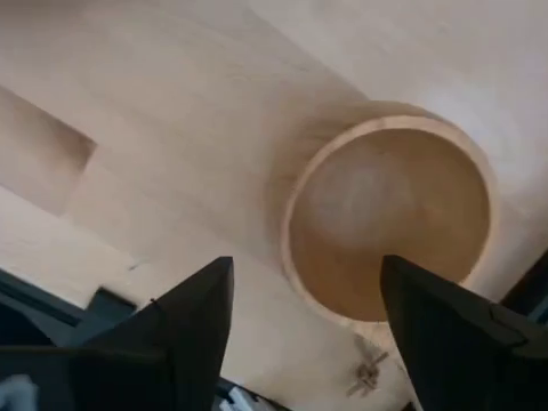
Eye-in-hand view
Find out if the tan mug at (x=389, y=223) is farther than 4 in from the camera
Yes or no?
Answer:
Yes
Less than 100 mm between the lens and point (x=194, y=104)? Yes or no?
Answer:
No
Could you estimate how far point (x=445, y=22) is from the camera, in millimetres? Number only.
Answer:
181
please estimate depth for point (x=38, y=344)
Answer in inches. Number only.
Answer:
8.5
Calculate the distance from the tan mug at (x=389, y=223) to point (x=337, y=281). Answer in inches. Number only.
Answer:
2.3
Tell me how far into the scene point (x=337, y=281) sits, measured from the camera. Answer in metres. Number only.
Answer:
0.162
